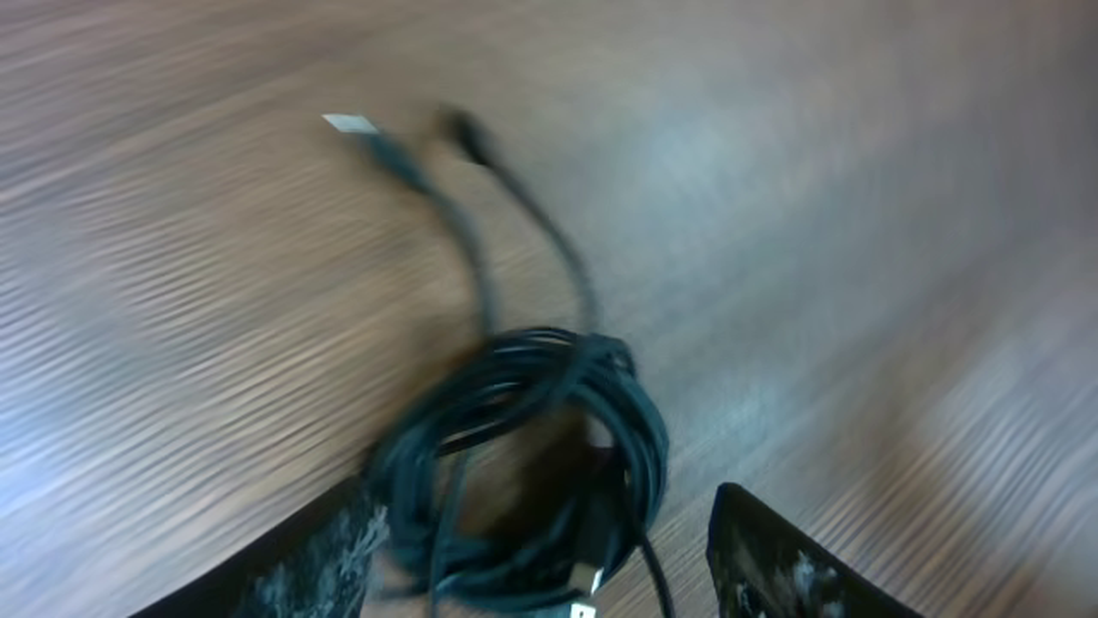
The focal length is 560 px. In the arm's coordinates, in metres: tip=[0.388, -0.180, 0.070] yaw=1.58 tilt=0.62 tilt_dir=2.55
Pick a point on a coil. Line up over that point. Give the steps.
Coil: pixel (534, 436)
Spot straight below the gripper: (451, 432)
Offset right in the picture: about 0.030 m
Offset up in the picture: about -0.004 m
Picture right, in the arm's axes = (cos(yaw), sin(yaw)) = (cos(1.58), sin(1.58)) = (-0.009, 1.000)
Picture up, in the arm's axes = (-sin(yaw), cos(yaw)) = (-1.000, -0.009)
Move = offset right * picture right + offset up * picture up = 0.030 * (-0.009, 1.000) + (-0.004) * (-1.000, -0.009) = (0.004, 0.030) m
Target = tip + move = (0.388, -0.180) + (0.004, 0.030) = (0.392, -0.150) m
Length of the move = sqrt(0.004^2 + 0.030^2) = 0.030 m
Lined up before moving (within 0.02 m)? 0.030 >= 0.02, so no
